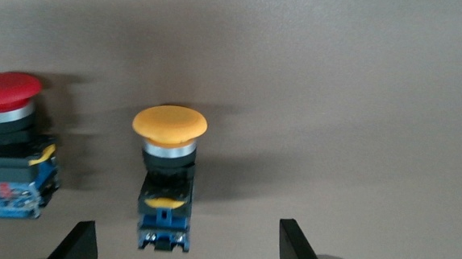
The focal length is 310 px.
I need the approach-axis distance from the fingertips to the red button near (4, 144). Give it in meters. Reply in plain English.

The along-axis distance from the fingertips to the red button near (4, 144) works out to 0.006 meters.

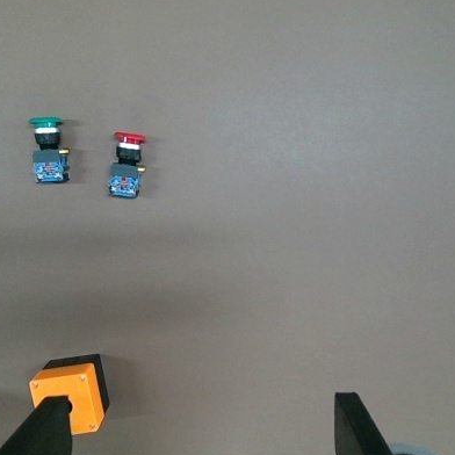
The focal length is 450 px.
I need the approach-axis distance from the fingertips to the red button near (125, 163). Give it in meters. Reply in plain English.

The along-axis distance from the fingertips to the red button near (125, 163) works out to 0.406 meters.

